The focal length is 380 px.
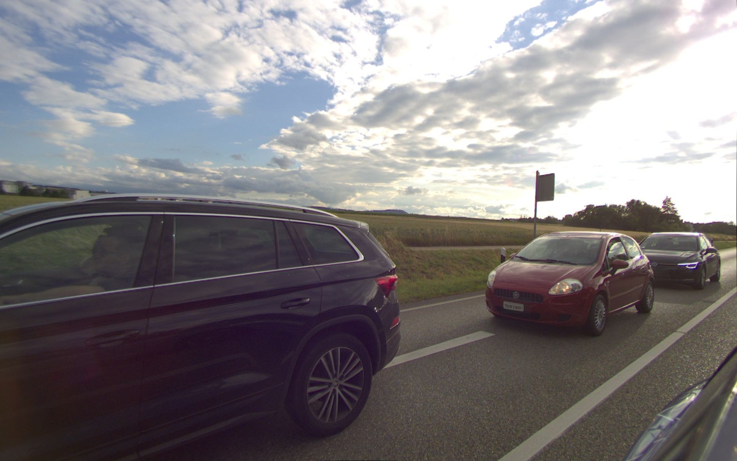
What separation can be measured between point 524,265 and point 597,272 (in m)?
0.98

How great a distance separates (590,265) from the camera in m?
5.58

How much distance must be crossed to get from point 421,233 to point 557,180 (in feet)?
27.7

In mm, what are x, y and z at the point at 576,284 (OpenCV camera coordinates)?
(2985, 784, 5343)

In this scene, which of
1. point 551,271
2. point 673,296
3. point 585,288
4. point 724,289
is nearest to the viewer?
point 585,288

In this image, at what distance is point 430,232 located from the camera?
21.3 metres

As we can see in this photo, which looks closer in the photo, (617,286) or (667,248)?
(617,286)

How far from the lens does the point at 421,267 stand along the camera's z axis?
535 inches

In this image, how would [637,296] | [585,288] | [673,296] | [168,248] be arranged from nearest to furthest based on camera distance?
[168,248], [585,288], [637,296], [673,296]

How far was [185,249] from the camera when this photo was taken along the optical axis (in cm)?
232

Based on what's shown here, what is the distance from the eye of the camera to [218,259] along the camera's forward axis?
95.9 inches

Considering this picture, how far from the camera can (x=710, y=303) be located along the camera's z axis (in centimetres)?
782

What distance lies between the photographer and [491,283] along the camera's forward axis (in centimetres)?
610

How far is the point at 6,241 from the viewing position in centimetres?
170

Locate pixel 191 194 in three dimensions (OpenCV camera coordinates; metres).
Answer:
(-1.08, -0.19, 2.39)

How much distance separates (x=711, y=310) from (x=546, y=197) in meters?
8.22

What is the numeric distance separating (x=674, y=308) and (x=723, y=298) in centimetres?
213

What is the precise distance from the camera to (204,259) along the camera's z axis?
234 cm

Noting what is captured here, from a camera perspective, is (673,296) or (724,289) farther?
(724,289)

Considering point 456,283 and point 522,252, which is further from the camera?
point 456,283

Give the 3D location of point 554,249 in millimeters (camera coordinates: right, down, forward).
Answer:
(3740, 449, 7486)

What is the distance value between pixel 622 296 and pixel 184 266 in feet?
20.9

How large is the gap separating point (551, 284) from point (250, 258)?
4.37 meters
